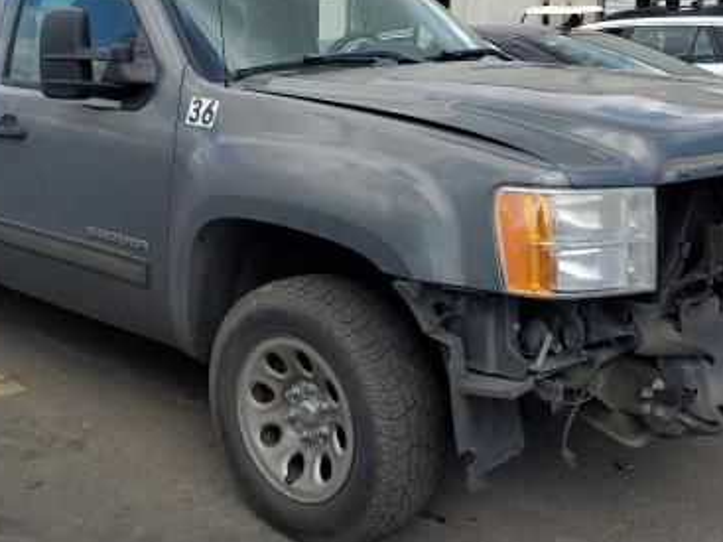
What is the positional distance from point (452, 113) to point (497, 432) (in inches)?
36.1

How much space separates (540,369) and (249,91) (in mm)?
1308

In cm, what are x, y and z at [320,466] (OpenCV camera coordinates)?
(-13, 61, 328)

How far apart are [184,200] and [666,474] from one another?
2.02 metres

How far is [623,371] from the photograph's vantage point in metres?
3.06

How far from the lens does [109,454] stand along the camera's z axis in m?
3.90

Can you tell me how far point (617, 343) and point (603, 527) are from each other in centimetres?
86

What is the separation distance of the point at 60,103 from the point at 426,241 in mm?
1782

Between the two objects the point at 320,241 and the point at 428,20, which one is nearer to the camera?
the point at 320,241

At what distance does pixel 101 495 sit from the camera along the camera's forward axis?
3.58 metres

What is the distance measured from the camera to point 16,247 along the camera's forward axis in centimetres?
420

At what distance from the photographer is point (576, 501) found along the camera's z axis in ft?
12.2

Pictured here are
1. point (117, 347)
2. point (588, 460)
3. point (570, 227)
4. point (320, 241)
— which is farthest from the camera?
point (117, 347)

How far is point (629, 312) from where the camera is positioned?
299cm

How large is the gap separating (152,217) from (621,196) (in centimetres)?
162

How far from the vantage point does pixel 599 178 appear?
2766mm

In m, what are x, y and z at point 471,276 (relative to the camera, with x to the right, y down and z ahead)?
(0.28, 0.01, 2.76)

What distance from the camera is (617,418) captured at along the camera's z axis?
3127 mm

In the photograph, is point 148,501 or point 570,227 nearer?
point 570,227

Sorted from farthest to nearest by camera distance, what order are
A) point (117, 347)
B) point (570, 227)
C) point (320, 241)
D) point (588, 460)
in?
point (117, 347) → point (588, 460) → point (320, 241) → point (570, 227)

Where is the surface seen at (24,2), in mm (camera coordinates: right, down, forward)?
(-1413, -1127, 4225)

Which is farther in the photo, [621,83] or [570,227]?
[621,83]

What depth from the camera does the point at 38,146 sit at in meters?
3.97
